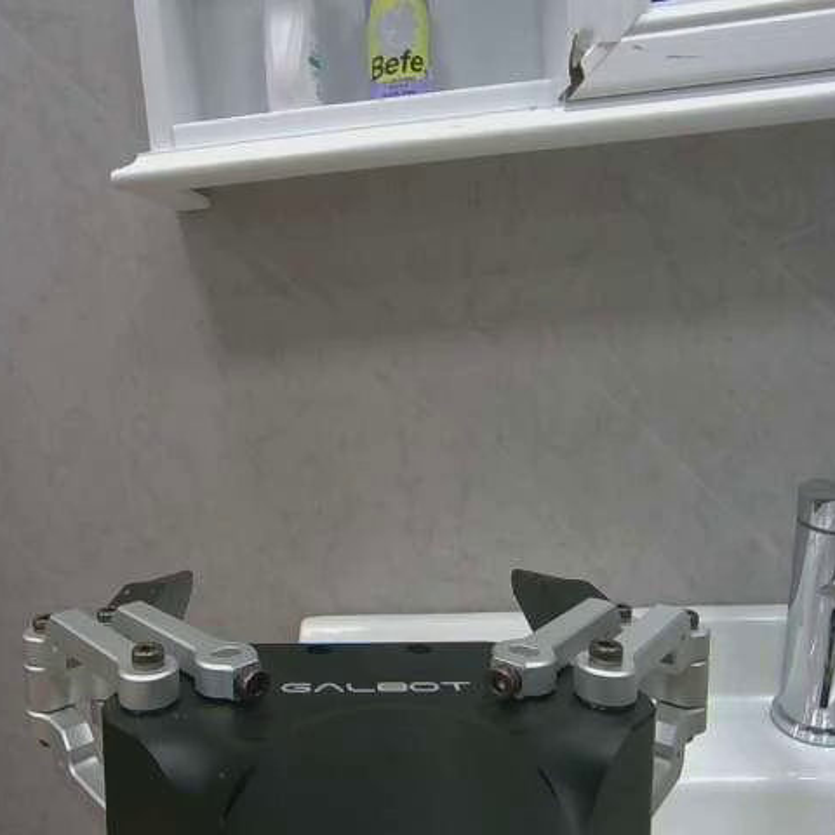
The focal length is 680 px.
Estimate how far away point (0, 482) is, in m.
0.64
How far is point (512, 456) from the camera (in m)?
0.57
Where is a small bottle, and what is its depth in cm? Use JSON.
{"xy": [397, 33], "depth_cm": 46.2}
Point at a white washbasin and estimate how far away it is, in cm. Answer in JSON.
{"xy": [754, 781], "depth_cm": 46.8}
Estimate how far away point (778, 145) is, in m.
0.50
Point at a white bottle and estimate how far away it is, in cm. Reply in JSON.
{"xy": [293, 56], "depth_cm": 47.1}
